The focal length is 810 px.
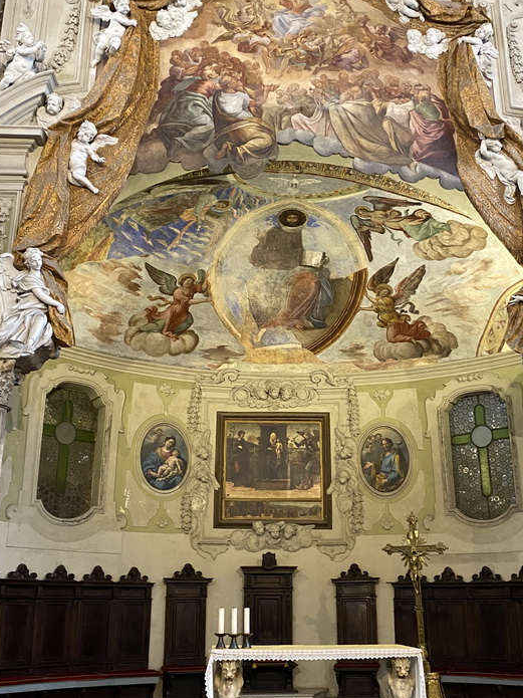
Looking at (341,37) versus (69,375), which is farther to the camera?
(69,375)

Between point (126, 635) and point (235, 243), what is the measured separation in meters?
7.67

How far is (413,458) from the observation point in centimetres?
1654

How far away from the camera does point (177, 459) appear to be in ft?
54.3

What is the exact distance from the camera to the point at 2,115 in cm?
1076

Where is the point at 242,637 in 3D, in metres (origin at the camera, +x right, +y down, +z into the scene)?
(-0.21, 3.15, 8.87)

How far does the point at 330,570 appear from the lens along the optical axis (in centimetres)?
1604

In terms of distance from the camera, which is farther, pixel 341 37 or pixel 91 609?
pixel 91 609

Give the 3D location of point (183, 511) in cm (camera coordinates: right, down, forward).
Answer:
(-155, 323, 1613)

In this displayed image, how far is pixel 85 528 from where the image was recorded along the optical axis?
49.8 ft

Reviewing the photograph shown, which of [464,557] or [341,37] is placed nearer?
[341,37]

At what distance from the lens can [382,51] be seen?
12.2 metres

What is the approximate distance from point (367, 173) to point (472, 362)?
16.9 ft

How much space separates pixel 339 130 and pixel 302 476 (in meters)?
7.30

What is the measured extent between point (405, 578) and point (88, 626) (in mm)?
5979

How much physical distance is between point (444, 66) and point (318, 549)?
30.8 feet

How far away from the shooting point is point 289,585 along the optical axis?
52.1 ft

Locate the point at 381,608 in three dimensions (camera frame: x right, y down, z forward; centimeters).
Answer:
(234, 502, 1563)

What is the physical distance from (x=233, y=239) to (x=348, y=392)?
408 centimetres

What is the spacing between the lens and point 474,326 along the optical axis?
1637cm

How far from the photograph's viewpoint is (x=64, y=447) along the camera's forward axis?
51.3 ft
